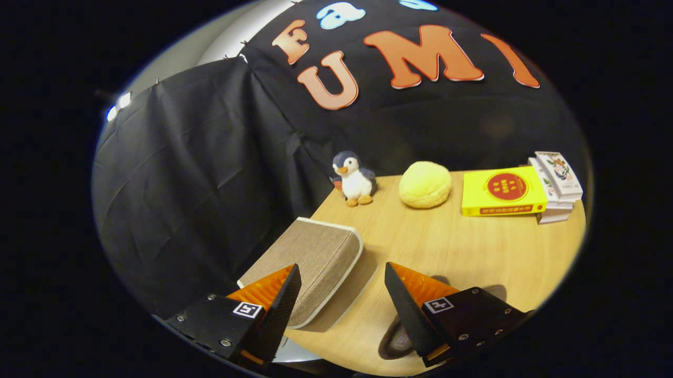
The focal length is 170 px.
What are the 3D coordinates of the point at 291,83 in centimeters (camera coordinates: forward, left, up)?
(74.1, 28.5, 72.8)

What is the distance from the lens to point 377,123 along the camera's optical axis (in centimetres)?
69.6

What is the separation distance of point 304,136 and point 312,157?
0.167 meters

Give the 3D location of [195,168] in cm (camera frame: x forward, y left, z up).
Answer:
(63.5, 74.7, 15.9)

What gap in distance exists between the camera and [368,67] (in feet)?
1.608

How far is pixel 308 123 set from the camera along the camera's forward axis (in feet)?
3.075

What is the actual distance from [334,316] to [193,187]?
87.0 centimetres

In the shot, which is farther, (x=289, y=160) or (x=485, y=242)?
(x=289, y=160)

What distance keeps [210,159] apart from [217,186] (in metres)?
0.178

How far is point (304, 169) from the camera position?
108.9 cm

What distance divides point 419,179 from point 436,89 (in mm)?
393

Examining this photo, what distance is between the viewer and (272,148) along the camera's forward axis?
0.967 m

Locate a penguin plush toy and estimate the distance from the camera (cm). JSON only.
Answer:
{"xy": [354, 179], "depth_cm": 63.7}

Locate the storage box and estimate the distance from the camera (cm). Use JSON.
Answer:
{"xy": [310, 256], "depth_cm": 31.0}

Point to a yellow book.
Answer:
(503, 191)

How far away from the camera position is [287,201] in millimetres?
1083

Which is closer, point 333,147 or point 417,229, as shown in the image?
point 417,229

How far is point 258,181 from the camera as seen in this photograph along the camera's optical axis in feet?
2.947

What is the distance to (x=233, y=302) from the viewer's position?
0.063 meters

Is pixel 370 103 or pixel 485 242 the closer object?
pixel 485 242
